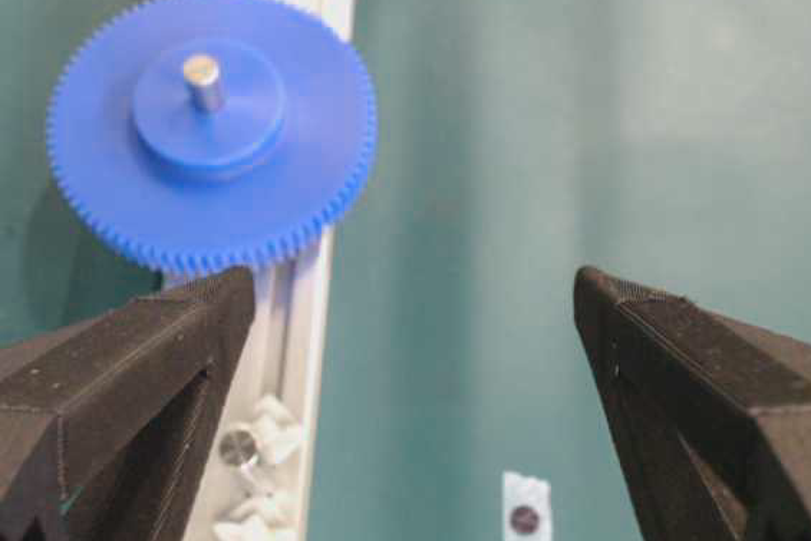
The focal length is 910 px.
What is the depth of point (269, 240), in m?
0.33
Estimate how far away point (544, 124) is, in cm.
42.7
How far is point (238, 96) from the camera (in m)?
0.33
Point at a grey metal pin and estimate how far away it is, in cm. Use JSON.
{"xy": [198, 69], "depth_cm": 31.6}
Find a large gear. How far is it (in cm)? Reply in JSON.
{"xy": [193, 191], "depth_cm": 32.7}
